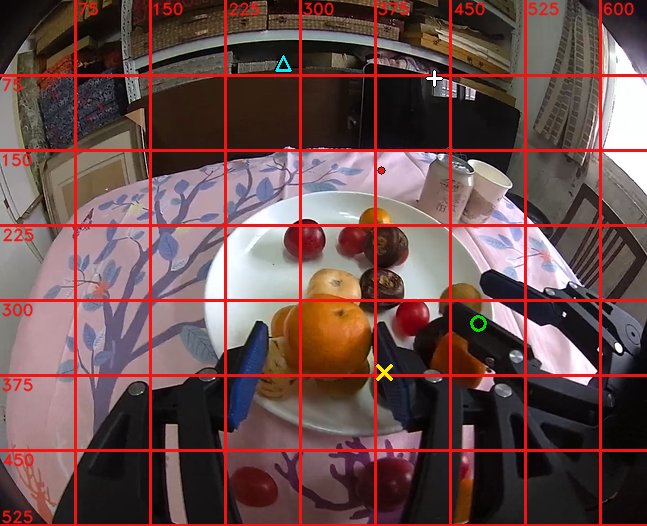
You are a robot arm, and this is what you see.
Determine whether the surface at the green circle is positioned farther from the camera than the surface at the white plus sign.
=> No.
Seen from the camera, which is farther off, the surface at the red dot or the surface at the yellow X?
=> The surface at the red dot.
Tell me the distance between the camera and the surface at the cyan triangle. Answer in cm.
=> 79.1 cm.
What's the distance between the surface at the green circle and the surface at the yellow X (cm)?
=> 5.4 cm.
